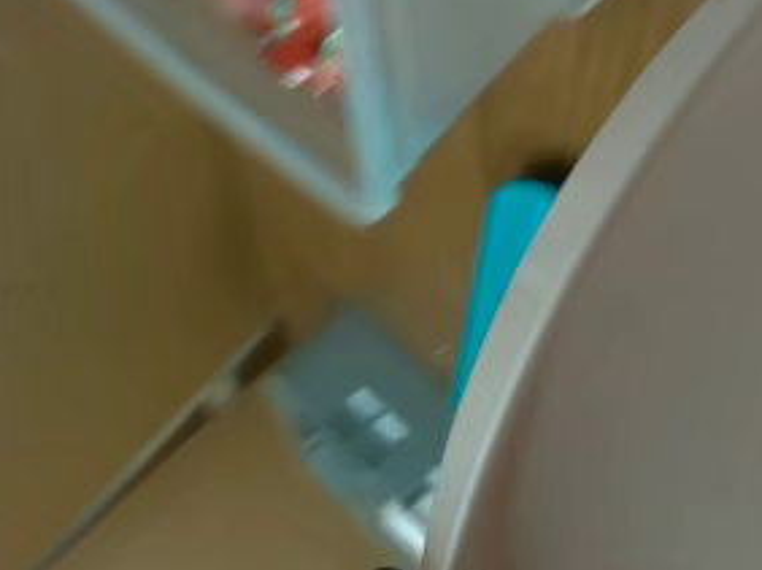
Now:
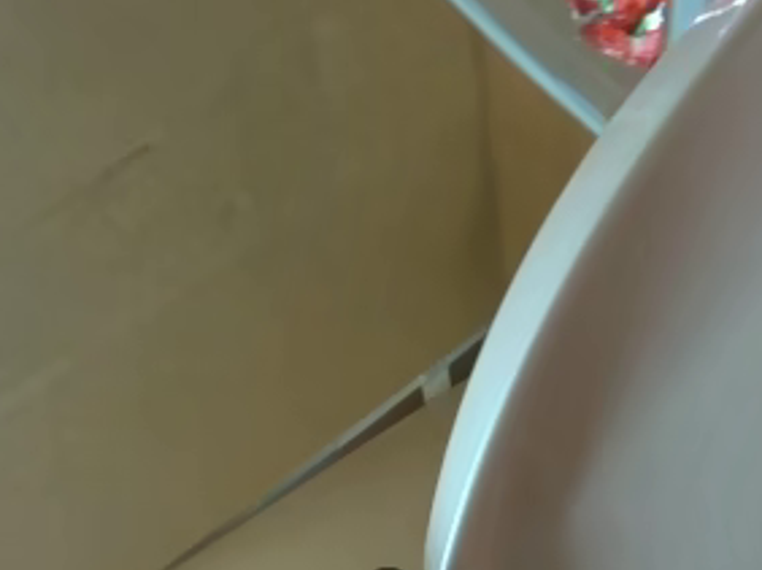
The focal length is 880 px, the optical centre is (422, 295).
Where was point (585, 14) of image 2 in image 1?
[261, 36]
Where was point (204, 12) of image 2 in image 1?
out of view
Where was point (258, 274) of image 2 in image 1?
out of view
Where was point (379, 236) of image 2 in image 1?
[122, 261]
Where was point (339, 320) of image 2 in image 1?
[94, 355]
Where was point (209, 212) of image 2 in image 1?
out of view
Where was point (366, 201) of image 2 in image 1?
[97, 228]
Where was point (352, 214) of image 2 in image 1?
[84, 244]
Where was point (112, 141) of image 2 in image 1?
out of view
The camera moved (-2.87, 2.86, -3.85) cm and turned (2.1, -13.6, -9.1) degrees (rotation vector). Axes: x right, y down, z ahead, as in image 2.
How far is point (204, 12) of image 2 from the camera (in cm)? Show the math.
In image 1: out of view, so can't triangulate
Depth by eye ≈ 51.8 cm
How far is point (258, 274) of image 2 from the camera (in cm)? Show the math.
In image 1: out of view, so can't triangulate
Depth by eye ≈ 76.3 cm
